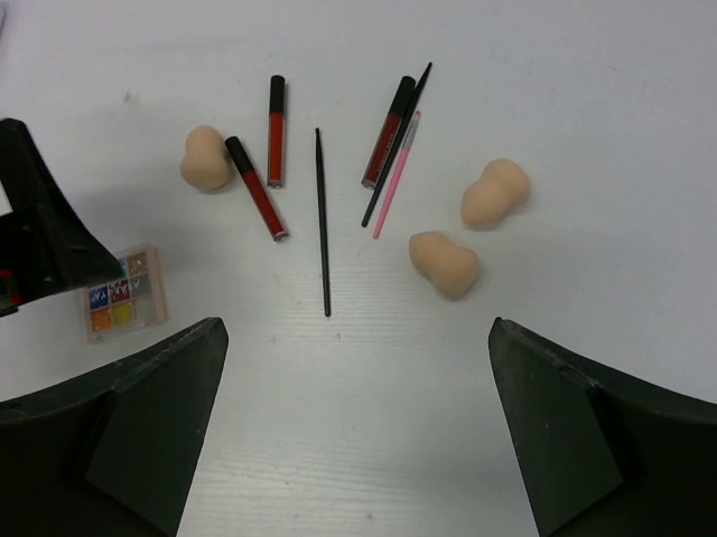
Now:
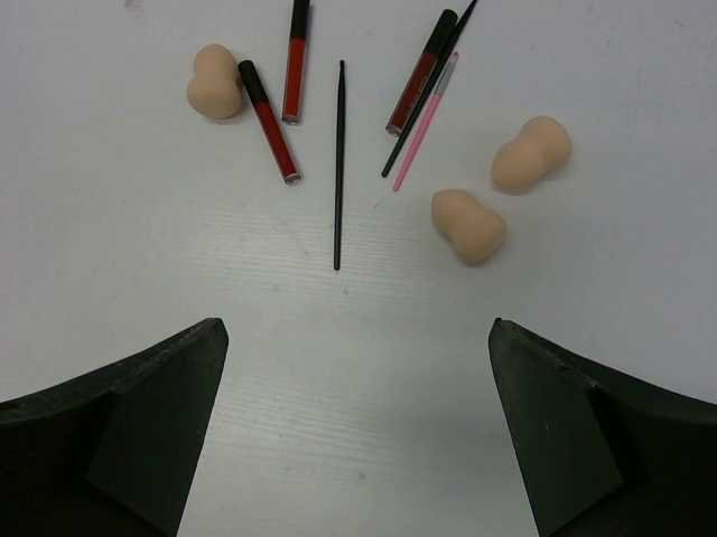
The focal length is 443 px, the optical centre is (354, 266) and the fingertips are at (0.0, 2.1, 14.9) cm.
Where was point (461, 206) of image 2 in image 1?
[436, 246]
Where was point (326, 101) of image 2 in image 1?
[306, 165]
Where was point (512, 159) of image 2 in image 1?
[478, 199]
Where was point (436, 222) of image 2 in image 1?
[415, 262]
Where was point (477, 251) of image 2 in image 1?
[456, 285]
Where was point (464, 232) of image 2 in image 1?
[442, 269]
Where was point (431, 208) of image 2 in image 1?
[409, 251]
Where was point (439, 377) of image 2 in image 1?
[435, 411]
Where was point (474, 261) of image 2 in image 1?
[454, 295]
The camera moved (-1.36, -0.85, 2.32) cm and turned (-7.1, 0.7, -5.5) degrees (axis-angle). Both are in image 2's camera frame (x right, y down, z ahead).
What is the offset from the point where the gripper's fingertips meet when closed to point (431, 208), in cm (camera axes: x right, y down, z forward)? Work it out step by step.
Match in image 1: (409, 251)
Lens distortion: small
Without the rotation = (409, 251) rotated by (7.1, -0.7, 5.5) degrees = (408, 201)
Disparity in x = 408 - 431 = -23 px
Pixels from centre = 408 - 354 = 54 px
Depth = (focal length * move right - pixels from centre * move ahead) / disparity = (443 * (-1.36) - 54 * 2.32) / (-23) = (-602.48 - 125.28) / (-23) = -727.76 / (-23) = 31.6 cm
Right of the camera = (x - centre x) * depth / focal length = (431 - 354) * 31.6 / 443 = 5.5 cm
Down from the camera = (y - centre y) * depth / focal length = (208 - 266) * 31.6 / 443 = -4.1 cm
From the fingertips = (right, down, depth) - fingertips = (5.5, -4.1, 31.6) - (0.0, 2.1, 14.9) = (5.5, -6.2, 16.7) cm
Is that point where the fingertips would close? no
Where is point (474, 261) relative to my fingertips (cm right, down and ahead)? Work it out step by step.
Match in image 1: (454, 295)
Lens distortion: small
Without the rotation = (454, 295) rotated by (7.1, -0.7, 5.5) degrees = (448, 249)
Disparity in x = 448 - 474 = -26 px
Pixels from centre = 448 - 354 = 94 px
Depth = (focal length * move right - pixels from centre * move ahead) / disparity = (443 * (-1.36) - 94 * 2.32) / (-26) = (-602.48 - 218.08) / (-26) = -820.56 / (-26) = 31.6 cm
Right of the camera = (x - centre x) * depth / focal length = (474 - 354) * 31.6 / 443 = 8.6 cm
Down from the camera = (y - centre y) * depth / focal length = (261 - 266) * 31.6 / 443 = -0.4 cm
From the fingertips = (right, down, depth) - fingertips = (8.6, -0.4, 31.6) - (0.0, 2.1, 14.9) = (8.6, -2.5, 16.7) cm
Is that point where the fingertips would close? no
